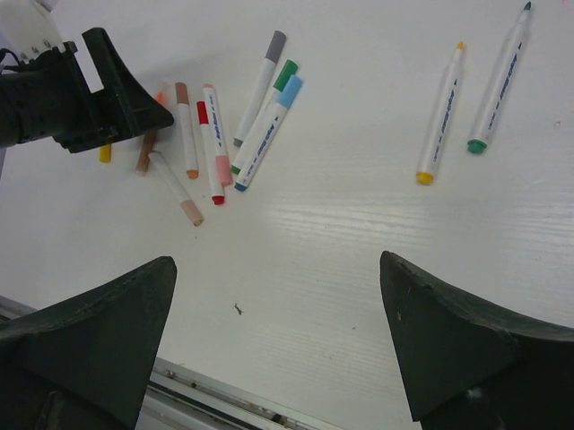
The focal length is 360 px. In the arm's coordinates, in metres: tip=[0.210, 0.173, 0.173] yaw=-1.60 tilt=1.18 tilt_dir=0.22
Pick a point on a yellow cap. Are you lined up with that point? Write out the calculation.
Yellow cap: at (423, 178)
Where the gripper would land if lowered vertically: (381, 281)
Error right in the picture ≈ 0.041 m
Error up in the picture ≈ 0.074 m
Picture right, in the arm's axes = (cos(yaw), sin(yaw)) = (cos(-1.60), sin(-1.60)) = (-0.029, -1.000)
Picture up, in the arm's axes = (-sin(yaw), cos(yaw)) = (1.000, -0.029)
Move = error right · picture right + error up · picture up = 0.041 · (-0.029, -1.000) + 0.074 · (1.000, -0.029) = (0.073, -0.043) m
New position = tip + move = (0.210, 0.173) + (0.073, -0.043) = (0.283, 0.130) m
Length of the move = √(0.073² + (-0.043)²) = 0.085 m
Lined up (within 0.02 m)? 0.085 ≥ 0.02, so no
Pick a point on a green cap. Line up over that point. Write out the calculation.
Green cap: at (290, 69)
Where the gripper would land if lowered vertically: (381, 281)
Error right in the picture ≈ -0.068 m
Error up in the picture ≈ 0.203 m
Picture right, in the arm's axes = (cos(yaw), sin(yaw)) = (cos(-1.60), sin(-1.60)) = (-0.029, -1.000)
Picture up, in the arm's axes = (-sin(yaw), cos(yaw)) = (1.000, -0.029)
Move = error right · picture right + error up · picture up = -0.068 · (-0.029, -1.000) + 0.203 · (1.000, -0.029) = (0.205, 0.062) m
New position = tip + move = (0.210, 0.173) + (0.205, 0.062) = (0.415, 0.235) m
Length of the move = √(0.205² + 0.062²) = 0.214 m
Lined up before moving (within 0.02 m)? 0.214 ≥ 0.02, so no
